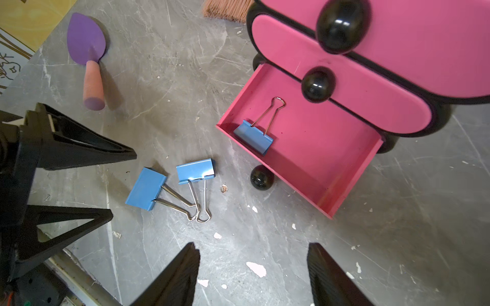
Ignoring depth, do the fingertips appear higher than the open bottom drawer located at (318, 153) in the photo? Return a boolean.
False.

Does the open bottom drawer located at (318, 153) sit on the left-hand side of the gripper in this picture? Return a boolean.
false

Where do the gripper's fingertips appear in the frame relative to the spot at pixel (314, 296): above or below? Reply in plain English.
The gripper's fingertips appear above the spot at pixel (314, 296) in the frame.

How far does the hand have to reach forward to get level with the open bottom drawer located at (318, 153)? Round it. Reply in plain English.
Approximately 15 cm.

